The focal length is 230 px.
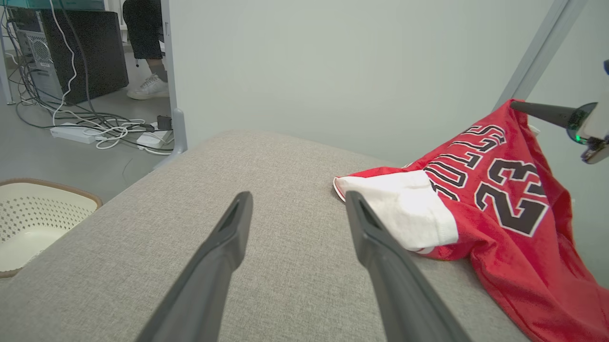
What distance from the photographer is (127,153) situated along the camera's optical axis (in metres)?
0.968

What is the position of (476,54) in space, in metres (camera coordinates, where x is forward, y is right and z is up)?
(0.562, 0.428, 0.318)

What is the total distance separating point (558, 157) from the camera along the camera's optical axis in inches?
25.11

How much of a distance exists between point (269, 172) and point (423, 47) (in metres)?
0.534

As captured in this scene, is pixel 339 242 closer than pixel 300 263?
No

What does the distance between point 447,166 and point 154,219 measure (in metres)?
0.357

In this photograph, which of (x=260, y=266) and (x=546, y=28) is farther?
(x=546, y=28)

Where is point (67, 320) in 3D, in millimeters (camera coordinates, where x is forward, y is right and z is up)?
(162, -176, -103)

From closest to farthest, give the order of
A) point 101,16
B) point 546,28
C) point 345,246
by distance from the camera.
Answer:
point 345,246 < point 546,28 < point 101,16

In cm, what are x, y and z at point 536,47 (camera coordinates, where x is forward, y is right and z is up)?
(52.9, 56.3, 32.7)

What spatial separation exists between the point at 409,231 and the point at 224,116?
2.353 ft

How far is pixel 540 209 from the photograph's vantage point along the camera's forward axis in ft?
0.794

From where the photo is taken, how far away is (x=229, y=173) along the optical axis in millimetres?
330

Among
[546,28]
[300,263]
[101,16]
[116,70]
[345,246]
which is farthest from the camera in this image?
[116,70]

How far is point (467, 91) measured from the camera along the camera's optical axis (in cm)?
60.7

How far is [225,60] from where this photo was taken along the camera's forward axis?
685mm

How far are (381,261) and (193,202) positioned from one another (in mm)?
254

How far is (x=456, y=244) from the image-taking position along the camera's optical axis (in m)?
0.233

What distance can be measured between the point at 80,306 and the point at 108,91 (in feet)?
5.917

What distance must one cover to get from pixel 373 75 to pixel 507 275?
0.567m

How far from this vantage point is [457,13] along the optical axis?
0.528m

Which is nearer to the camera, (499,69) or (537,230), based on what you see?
(537,230)

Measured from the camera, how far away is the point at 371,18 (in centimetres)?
56.6
